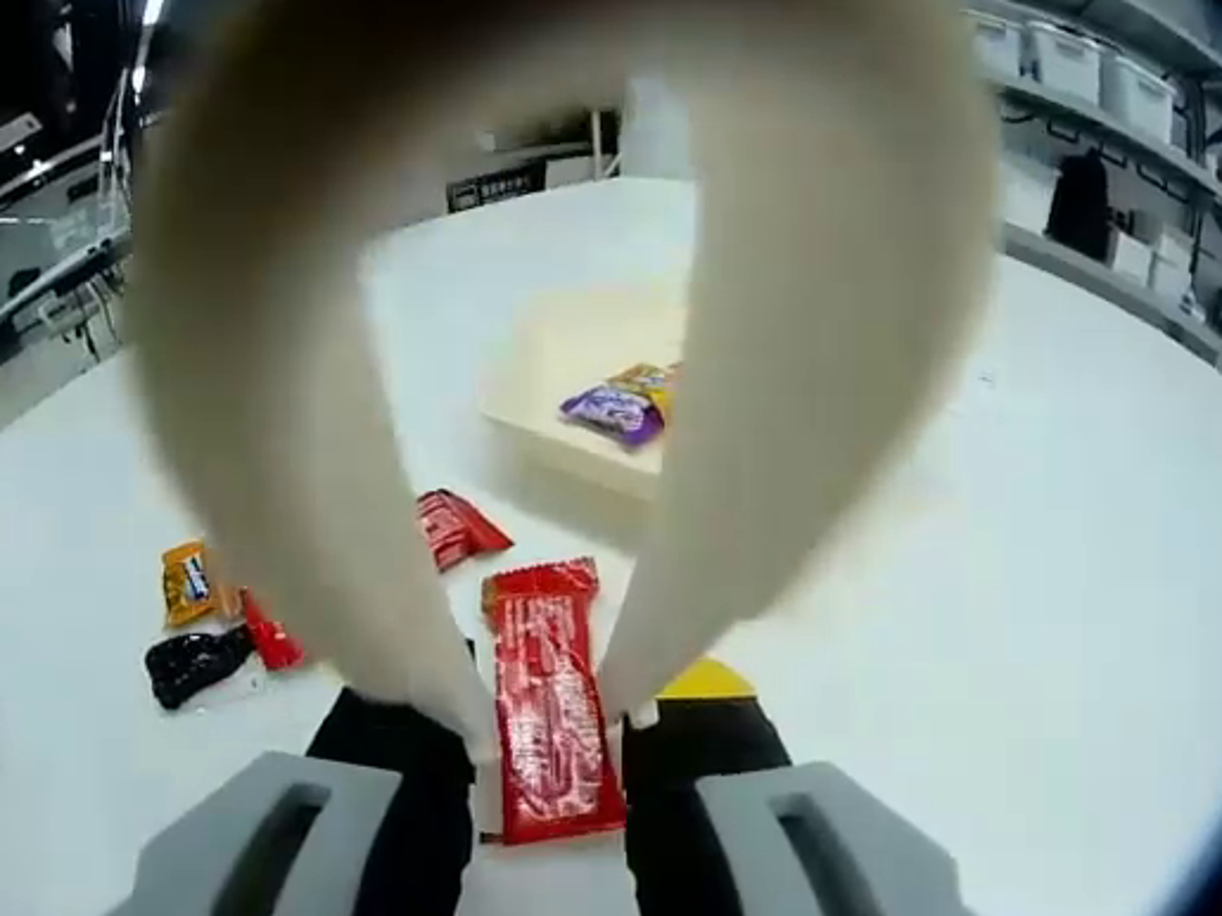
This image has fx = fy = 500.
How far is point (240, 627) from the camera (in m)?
0.140
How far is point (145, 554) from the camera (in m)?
0.183
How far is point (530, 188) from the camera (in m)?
2.207
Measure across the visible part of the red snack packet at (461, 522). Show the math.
Actual size ≈ 2.6 cm
Edge pixels: (450, 491), (473, 554)
Apparent size = √((473 − 450)² + (554 − 491)²) = 67 px
